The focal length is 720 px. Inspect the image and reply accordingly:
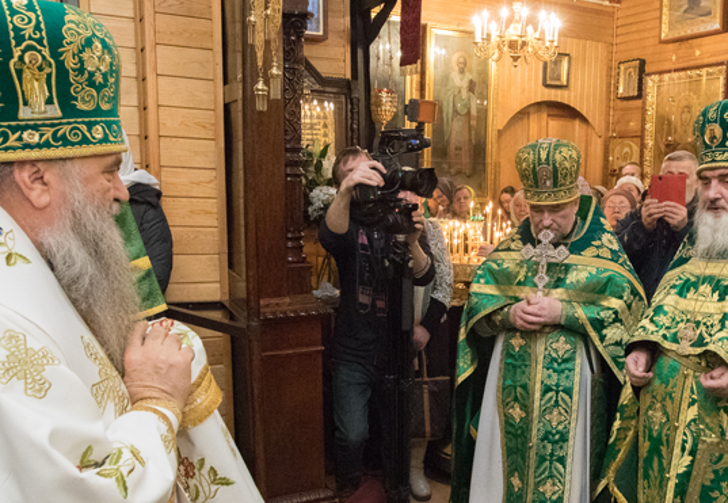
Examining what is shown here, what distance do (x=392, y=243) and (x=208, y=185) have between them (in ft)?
3.83

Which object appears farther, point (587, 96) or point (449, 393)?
point (587, 96)

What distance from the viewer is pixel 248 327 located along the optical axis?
11.4 feet

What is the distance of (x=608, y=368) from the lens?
294 centimetres

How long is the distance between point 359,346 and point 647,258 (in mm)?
1677

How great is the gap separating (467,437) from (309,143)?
251 centimetres

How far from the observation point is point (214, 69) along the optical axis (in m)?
3.66

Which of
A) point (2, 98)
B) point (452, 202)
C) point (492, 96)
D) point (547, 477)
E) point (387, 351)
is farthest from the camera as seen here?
point (492, 96)

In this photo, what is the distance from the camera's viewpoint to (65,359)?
1076 mm

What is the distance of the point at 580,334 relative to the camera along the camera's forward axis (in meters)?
2.92

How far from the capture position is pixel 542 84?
37.1 ft

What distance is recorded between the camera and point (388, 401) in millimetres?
3222

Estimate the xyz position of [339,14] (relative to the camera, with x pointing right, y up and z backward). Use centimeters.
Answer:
(-15, 158, -487)

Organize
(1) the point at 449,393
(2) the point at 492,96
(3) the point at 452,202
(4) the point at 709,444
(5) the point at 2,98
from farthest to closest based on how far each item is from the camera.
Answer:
1. (2) the point at 492,96
2. (3) the point at 452,202
3. (1) the point at 449,393
4. (4) the point at 709,444
5. (5) the point at 2,98

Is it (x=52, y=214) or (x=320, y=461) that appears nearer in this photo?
(x=52, y=214)

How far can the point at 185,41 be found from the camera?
3.58 metres

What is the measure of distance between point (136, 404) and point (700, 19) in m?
11.5

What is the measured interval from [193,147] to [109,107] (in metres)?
2.44

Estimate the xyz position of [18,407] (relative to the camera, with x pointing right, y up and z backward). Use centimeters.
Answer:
(-44, -20, -95)

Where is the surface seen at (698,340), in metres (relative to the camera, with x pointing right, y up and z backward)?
(1.07, -0.29, -2.22)

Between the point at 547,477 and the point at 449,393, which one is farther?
the point at 449,393

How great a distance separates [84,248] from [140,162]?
255 cm

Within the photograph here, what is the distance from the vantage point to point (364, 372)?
3.79 metres
